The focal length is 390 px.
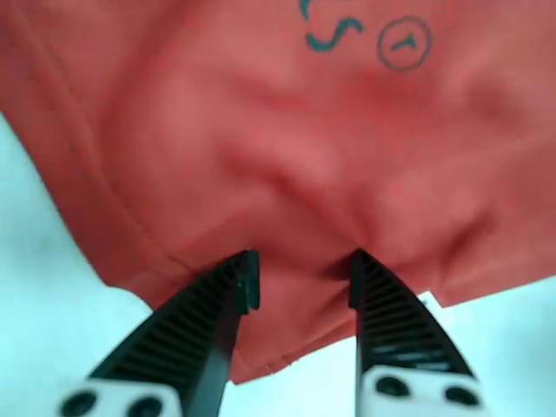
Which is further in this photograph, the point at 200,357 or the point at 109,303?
the point at 109,303

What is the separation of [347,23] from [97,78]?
0.070 m

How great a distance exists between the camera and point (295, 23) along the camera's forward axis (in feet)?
0.348

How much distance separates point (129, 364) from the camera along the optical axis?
0.275 ft

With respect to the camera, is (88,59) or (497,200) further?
(497,200)

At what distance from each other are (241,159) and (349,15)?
0.049 meters

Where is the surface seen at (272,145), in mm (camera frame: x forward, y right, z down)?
(115, -2, -19)

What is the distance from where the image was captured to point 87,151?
11.4 cm

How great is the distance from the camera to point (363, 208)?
0.410 feet

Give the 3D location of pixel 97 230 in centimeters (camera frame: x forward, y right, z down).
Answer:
(12.2, -5.6, 0.6)

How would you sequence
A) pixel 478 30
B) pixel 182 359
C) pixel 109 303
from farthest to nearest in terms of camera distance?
pixel 109 303 → pixel 478 30 → pixel 182 359

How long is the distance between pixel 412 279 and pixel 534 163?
52 mm

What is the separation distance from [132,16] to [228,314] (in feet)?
0.271

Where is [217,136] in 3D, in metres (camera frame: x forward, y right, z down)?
(0.114, -0.018, -0.021)

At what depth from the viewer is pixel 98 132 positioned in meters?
0.113

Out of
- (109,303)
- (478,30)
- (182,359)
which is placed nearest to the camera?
(182,359)

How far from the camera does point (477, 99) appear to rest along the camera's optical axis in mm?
116

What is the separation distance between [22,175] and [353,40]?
10.3cm

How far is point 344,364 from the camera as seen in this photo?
5.61 inches

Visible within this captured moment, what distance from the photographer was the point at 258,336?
0.139 meters

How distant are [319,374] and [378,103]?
97mm

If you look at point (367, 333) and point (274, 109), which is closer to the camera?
point (367, 333)

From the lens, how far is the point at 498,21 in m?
0.109
